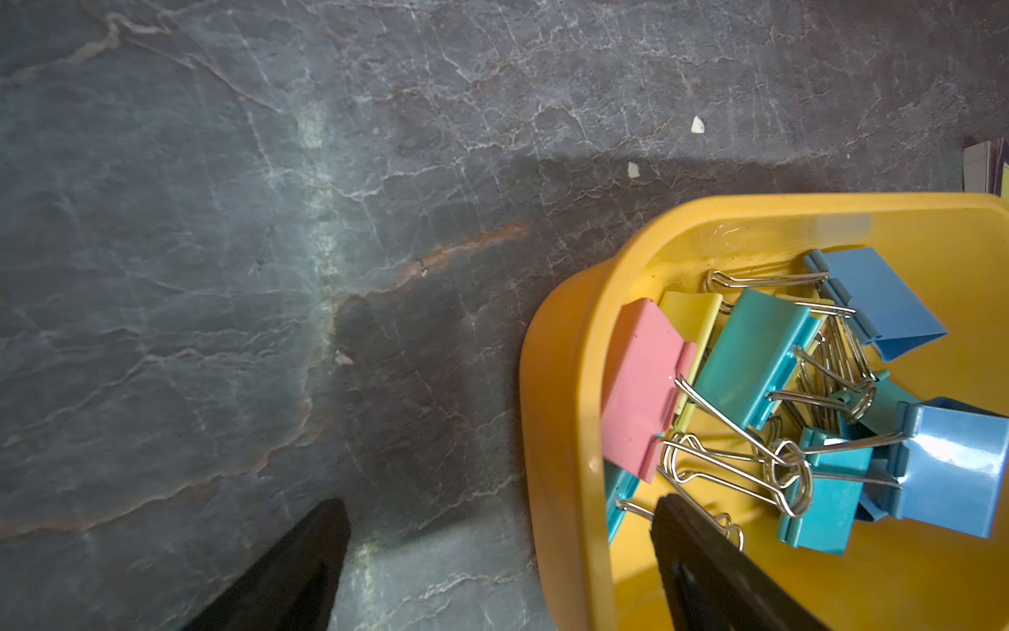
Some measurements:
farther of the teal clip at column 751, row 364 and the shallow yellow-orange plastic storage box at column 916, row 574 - the shallow yellow-orange plastic storage box
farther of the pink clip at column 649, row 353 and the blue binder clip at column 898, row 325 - the blue binder clip
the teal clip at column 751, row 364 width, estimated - 3.8 cm
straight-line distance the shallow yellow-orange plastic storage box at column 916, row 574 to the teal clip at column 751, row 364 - 13.7 cm
